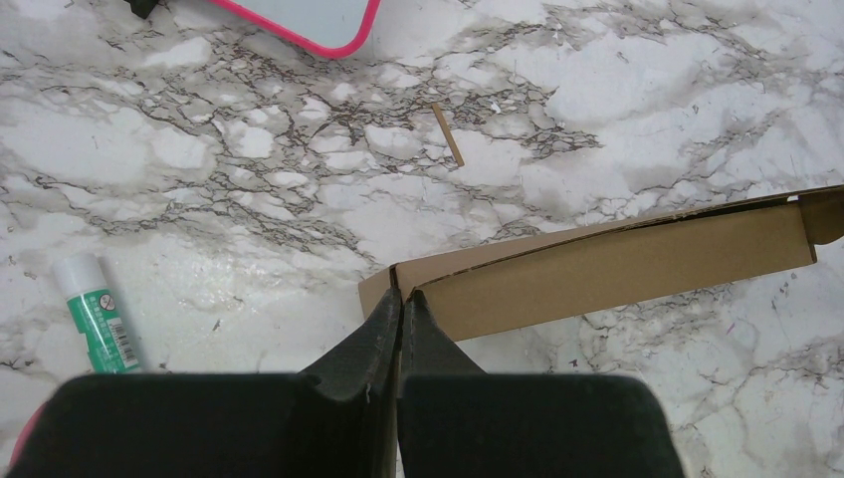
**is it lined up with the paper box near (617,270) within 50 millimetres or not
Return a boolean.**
False

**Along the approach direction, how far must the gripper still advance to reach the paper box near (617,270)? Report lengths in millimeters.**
22

